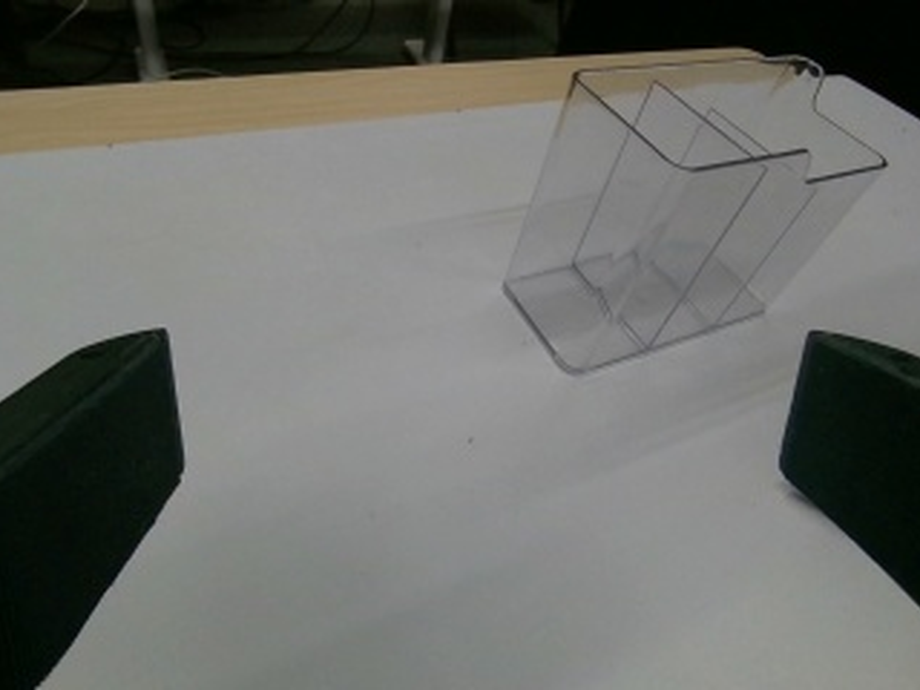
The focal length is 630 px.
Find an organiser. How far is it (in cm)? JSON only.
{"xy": [705, 176], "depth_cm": 19.2}
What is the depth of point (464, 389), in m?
0.246
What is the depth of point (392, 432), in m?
0.228
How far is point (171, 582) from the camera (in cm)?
18.2
